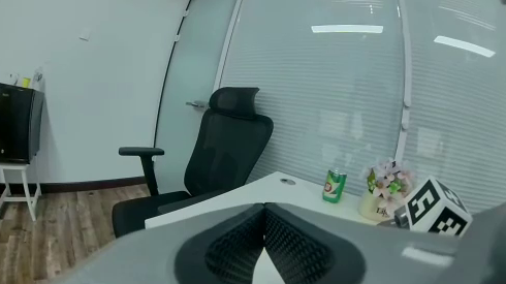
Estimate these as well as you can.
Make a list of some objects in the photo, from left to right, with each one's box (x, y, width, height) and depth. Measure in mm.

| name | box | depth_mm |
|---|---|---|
| black office chair | [113, 87, 161, 151] | 795 |
| green soda can | [322, 169, 25, 34] | 472 |

